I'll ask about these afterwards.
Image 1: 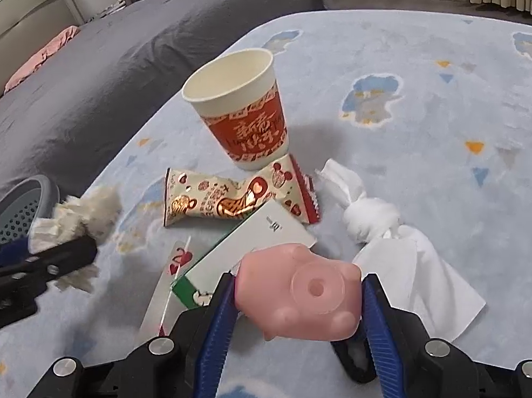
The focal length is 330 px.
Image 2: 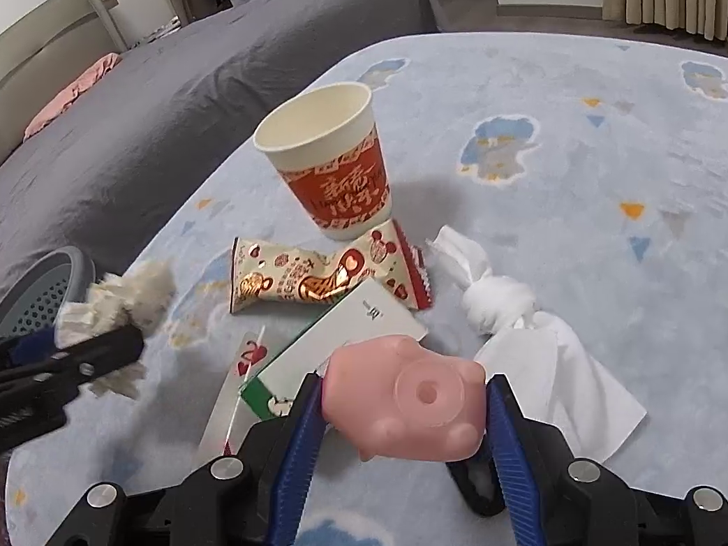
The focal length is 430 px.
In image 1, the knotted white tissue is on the right.
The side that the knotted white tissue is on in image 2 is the right.
